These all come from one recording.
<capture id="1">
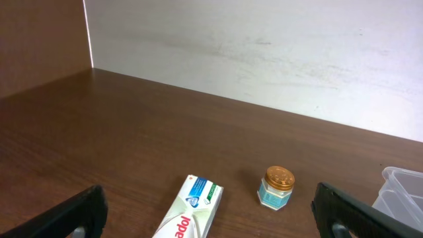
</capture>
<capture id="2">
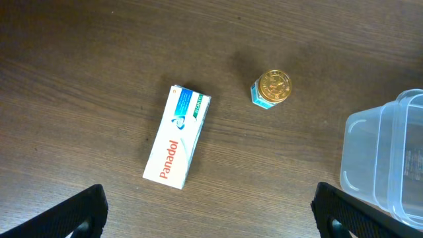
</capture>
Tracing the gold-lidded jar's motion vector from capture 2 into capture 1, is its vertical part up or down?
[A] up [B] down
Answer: [B]
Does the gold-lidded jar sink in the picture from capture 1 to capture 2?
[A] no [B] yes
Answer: [A]
